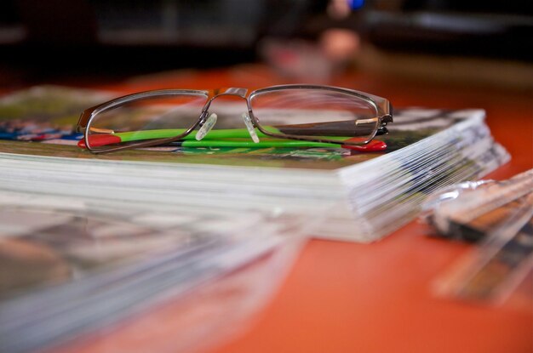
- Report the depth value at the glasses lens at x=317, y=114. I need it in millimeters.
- 375mm.
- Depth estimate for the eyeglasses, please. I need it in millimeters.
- 358mm.
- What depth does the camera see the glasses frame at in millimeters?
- 372mm.
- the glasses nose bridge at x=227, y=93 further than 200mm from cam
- Yes.
